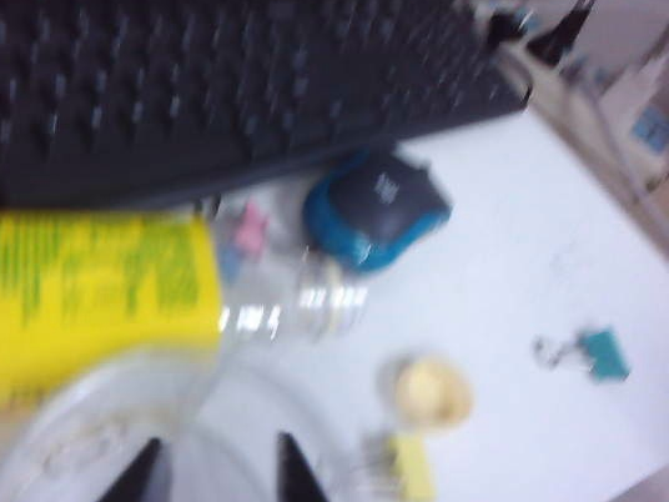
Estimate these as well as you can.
Relative to the gripper, how far over to the left or right is the black keyboard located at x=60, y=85? Answer: My estimate is 0.089 m left.
What would it take, sideways and vertically, for the arm to point at the yellow clip located at x=412, y=470? Answer: About 0.060 m right and 0.114 m down.
my fingertips and the teal clip located at x=598, y=349: how far apart? Answer: Distance is 0.275 m.
Distance the end effector must still advance to come level with the yellow clip located at x=412, y=470? Answer: Approximately 0.085 m.
How much farther forward along the gripper's axis is the black keyboard than the fingertips? Answer: 0.182 m more.
How far vertically does the black keyboard sit from the gripper's forward line, in the gripper's own frame? Answer: Jog 0.012 m up.
